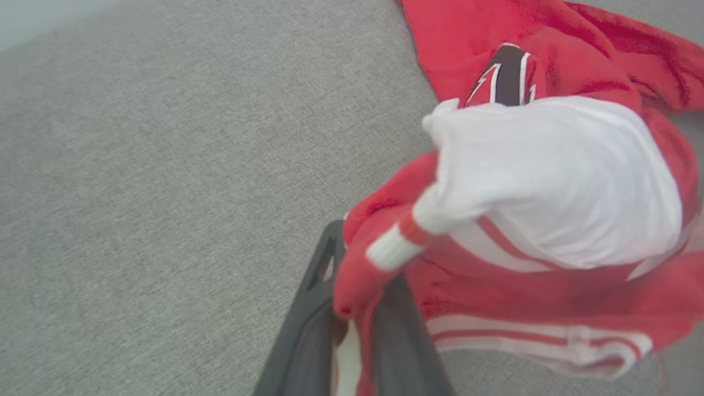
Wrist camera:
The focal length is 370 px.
- Can you tell how far point (x=454, y=12) is from the camera? Answer in a sentence.
- I'd estimate 27.9 cm.
- Estimate how far from the lens point (x=240, y=298) is. Answer in a sentence.
- It's roughly 19.1 cm from the lens.
- Compare the depth of point (x=15, y=135) and point (x=10, y=351); which is closer to the camera? Answer in a sentence.
- I'd say point (x=10, y=351).
- What's the camera's distance to point (x=689, y=391)? Tell me briefly.
- 17.5 cm, roughly.
